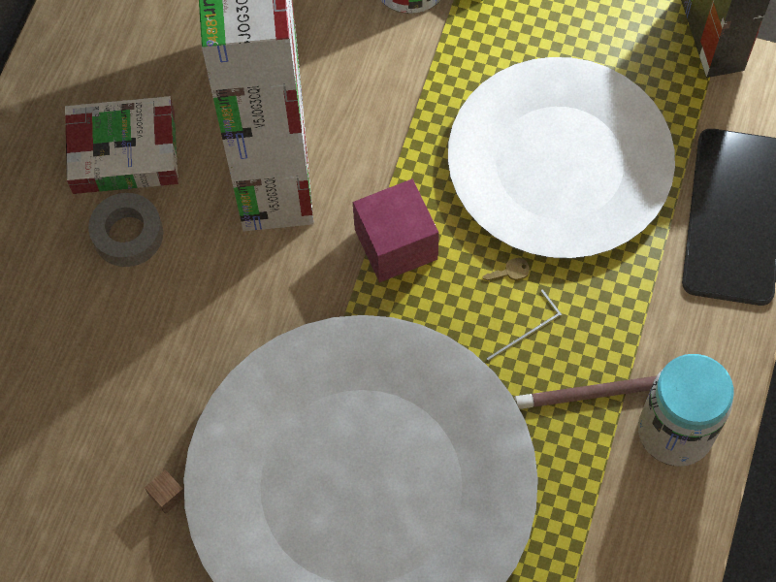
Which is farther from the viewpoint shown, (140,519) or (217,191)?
(217,191)

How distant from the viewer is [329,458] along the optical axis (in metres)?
1.249

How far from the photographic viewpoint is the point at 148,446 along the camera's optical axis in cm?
126.2

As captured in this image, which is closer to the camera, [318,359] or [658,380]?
[658,380]

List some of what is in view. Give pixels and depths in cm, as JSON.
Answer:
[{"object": "pen", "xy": [584, 392], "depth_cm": 126.1}, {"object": "jar", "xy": [686, 409], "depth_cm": 116.2}]

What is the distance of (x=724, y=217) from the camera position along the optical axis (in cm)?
132.5

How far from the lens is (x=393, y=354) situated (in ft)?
4.175

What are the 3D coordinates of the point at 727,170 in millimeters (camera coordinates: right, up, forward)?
(284, 101, 1342)

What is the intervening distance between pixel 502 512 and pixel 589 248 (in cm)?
23.2

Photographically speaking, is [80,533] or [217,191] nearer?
[80,533]

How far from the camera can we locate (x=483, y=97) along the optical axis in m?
1.361

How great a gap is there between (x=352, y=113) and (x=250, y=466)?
327 mm

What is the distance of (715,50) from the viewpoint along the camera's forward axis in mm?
1342

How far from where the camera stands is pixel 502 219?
51.91 inches

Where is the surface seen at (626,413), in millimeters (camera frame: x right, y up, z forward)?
(188, -97, 1267)

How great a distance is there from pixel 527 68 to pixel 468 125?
0.246 ft

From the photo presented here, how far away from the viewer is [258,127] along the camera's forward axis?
3.864 feet

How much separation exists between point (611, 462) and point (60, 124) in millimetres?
547
